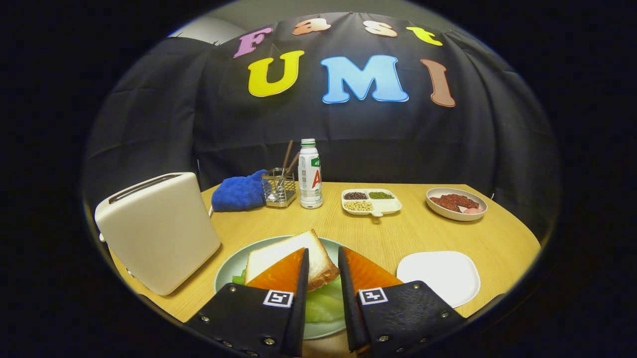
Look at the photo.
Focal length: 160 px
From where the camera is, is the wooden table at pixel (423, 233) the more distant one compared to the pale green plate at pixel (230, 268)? Yep.
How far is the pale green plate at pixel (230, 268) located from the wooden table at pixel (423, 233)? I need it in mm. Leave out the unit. 357
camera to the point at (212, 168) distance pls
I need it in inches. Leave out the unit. 31.2
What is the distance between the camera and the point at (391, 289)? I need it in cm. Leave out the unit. 6.3
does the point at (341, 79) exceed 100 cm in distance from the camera Nope.
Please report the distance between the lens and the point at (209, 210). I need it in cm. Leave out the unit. 40.7
